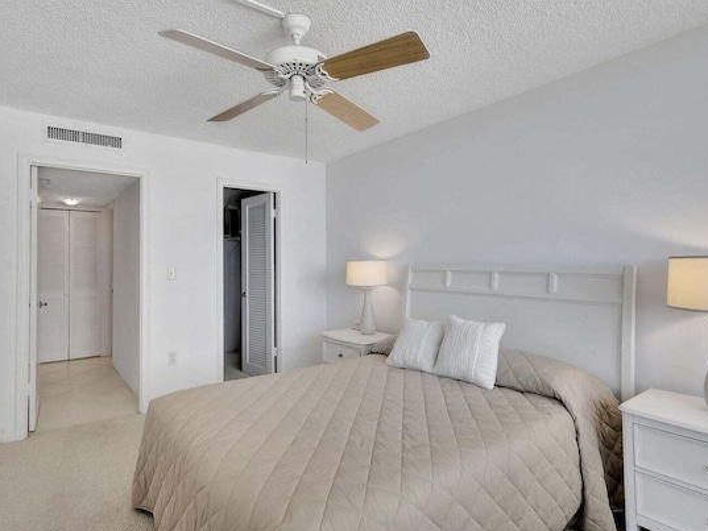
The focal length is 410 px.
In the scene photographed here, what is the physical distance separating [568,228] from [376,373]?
150cm

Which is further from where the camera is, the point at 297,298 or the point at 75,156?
the point at 297,298

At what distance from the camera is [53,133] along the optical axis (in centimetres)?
312

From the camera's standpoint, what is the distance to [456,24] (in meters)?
2.01

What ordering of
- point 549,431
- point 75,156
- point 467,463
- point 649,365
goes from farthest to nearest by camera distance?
1. point 75,156
2. point 649,365
3. point 549,431
4. point 467,463

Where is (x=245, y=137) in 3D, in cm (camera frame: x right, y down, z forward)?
(-98, -115, 372)

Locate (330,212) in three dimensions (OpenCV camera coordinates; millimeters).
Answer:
(-270, -590, 4637)

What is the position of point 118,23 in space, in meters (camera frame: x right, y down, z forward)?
(-1.12, -1.15, 1.95)

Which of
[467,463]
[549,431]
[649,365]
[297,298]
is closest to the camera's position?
[467,463]

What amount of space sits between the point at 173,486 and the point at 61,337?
16.8 feet

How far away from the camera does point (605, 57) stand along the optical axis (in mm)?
2351

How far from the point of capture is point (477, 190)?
309 cm

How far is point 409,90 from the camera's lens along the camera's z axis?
2731mm

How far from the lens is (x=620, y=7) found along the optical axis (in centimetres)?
192

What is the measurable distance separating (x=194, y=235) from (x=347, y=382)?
2230 millimetres

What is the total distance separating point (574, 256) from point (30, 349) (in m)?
3.93

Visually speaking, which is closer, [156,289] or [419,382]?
[419,382]

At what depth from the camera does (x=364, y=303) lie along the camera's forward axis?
3.84 m

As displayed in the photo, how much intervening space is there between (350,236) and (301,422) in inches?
107

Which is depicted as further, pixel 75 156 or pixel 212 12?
pixel 75 156

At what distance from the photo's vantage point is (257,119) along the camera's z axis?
325 centimetres

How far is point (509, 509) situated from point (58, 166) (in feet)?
12.1

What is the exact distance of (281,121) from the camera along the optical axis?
3.31 meters
